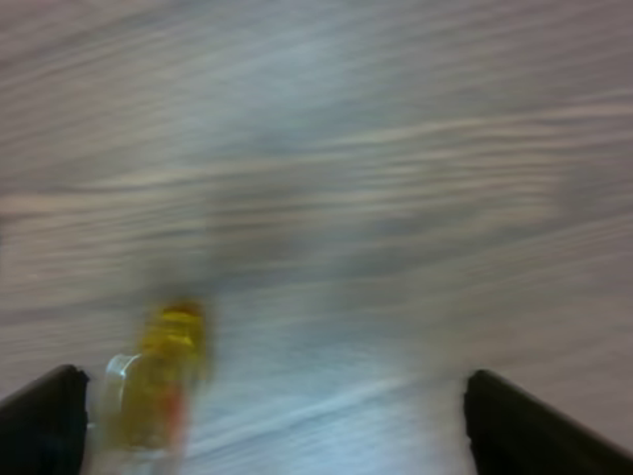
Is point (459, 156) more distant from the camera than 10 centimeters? Yep.
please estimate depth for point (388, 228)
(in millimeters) Around 278 millimeters.
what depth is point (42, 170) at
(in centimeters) About 24.8 centimeters.
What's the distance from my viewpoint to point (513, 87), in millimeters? Roughly 274 millimeters from the viewpoint.
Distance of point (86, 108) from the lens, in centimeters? Estimated at 24.6 centimeters.
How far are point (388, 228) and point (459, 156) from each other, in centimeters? Roughly 6.4 centimeters.
